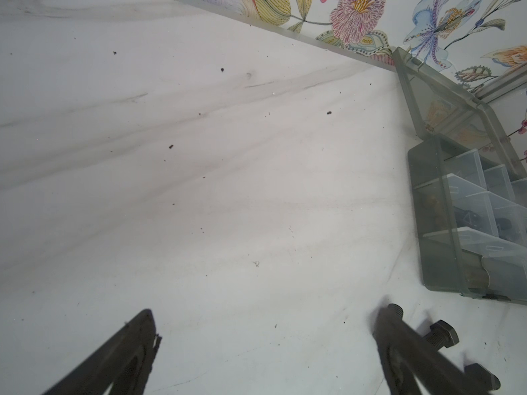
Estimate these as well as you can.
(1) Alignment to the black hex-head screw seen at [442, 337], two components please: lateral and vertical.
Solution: 19.2 centimetres to the right, 15.3 centimetres down
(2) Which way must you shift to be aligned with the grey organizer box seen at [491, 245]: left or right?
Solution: right
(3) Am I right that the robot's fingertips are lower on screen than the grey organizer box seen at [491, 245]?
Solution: yes
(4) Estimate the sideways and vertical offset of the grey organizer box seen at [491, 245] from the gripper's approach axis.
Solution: 29.3 centimetres to the right, 9.9 centimetres down
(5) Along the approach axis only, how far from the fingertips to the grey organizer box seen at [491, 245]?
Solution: 17.0 centimetres
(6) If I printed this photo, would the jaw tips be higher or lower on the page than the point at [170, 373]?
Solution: higher
